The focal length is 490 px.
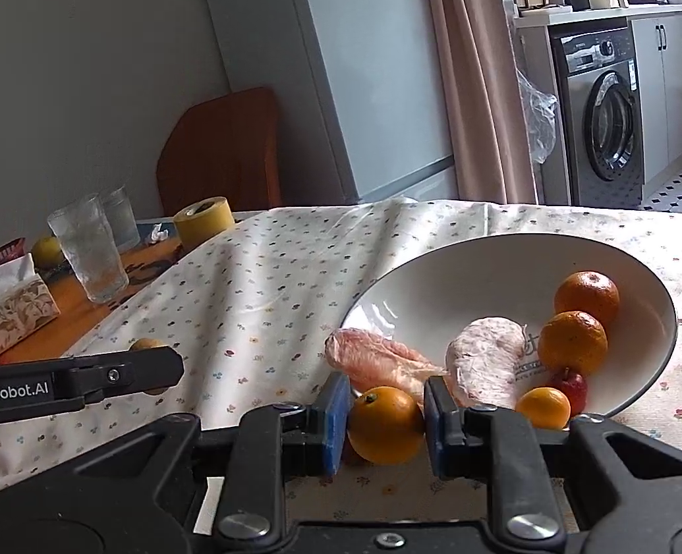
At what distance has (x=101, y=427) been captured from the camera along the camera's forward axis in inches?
13.66

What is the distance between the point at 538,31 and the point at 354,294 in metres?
1.378

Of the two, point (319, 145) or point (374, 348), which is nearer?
point (374, 348)

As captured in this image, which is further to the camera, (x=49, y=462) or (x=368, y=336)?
(x=49, y=462)

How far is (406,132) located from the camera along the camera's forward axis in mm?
1171

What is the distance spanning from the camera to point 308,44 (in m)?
1.007

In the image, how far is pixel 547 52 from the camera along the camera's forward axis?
4.503 ft

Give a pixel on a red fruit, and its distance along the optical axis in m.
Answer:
(571, 384), 0.229 m

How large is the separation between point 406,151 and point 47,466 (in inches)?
41.67

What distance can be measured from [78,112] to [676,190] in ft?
8.070

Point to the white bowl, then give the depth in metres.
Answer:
[507,261], 0.356 metres

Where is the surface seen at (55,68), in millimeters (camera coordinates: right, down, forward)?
(-814, -569, 1115)

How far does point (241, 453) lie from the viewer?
79 mm

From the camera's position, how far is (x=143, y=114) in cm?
130.7

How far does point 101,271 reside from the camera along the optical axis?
0.570 m

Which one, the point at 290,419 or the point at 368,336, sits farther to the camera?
the point at 368,336

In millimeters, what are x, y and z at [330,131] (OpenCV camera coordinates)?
(-27, -332, 1091)

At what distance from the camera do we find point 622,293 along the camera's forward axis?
28.2cm

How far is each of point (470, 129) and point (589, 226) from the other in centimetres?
88.7

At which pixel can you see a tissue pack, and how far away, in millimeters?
[13,304], 542 millimeters
